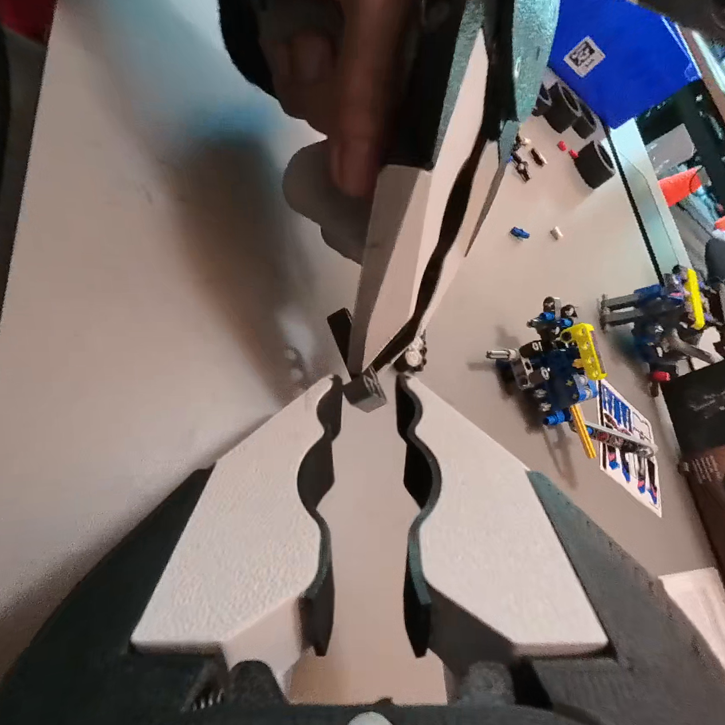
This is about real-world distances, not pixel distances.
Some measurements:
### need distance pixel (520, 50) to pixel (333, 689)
About 21.4 cm, straight-line.

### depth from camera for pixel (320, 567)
I'd say 7.0 cm.

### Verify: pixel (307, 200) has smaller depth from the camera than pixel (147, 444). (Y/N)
N.

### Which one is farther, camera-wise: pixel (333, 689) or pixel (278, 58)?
Pixel (278, 58) is further away.

